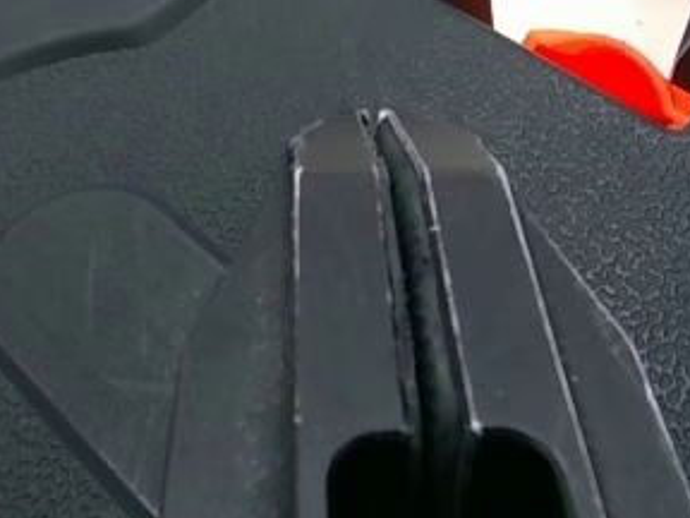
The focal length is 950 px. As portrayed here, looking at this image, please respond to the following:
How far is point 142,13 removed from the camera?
0.444 ft

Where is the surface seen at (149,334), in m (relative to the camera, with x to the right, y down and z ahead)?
(-0.021, 0.008, 0.104)

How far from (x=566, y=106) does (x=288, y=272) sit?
0.066 meters

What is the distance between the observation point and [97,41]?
0.134 meters

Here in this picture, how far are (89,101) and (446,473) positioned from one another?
8.7cm

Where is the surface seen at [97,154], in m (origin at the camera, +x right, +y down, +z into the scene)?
(-0.032, -0.014, 0.123)

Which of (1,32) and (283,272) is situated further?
(1,32)

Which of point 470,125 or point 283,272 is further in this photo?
point 470,125

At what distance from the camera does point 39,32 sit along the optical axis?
135 mm

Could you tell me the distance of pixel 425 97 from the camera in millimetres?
125

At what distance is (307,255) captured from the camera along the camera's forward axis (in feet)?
0.222

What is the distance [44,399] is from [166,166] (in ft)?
0.109

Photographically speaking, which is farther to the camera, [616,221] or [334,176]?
[616,221]

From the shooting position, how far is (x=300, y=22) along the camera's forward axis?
0.135 m

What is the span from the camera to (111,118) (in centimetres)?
12.6

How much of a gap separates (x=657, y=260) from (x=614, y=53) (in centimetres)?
4.4

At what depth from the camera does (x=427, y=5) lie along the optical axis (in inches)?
5.34

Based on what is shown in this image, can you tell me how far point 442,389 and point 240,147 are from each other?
6.6 centimetres

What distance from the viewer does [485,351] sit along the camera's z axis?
2.49 inches

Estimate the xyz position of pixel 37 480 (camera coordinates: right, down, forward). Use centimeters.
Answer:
(-3.1, 2.2, 9.9)
